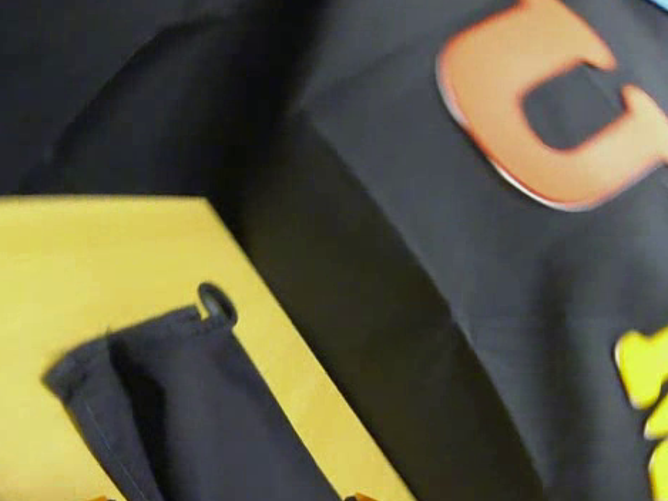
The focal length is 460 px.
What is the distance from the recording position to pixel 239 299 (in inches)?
20.90

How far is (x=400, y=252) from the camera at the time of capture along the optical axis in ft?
1.791

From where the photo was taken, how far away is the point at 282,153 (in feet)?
1.857

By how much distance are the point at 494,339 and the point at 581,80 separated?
0.408 m

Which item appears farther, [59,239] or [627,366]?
[627,366]

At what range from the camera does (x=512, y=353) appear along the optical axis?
0.529 meters

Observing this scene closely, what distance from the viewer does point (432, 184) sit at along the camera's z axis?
538mm

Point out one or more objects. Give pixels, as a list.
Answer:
- jeans [218, 459]

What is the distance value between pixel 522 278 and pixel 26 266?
515 mm

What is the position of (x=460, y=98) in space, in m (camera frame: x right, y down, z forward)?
(0.163, -0.217, 0.529)

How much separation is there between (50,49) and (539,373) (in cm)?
78.7

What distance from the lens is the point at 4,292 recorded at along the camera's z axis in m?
0.239

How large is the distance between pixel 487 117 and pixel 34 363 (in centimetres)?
54.9

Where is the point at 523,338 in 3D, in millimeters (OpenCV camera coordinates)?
(241, 112, 527)

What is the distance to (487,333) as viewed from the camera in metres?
0.534

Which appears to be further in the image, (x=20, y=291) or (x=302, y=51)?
(x=302, y=51)

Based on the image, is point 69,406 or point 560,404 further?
point 560,404

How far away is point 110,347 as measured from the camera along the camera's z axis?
0.280m
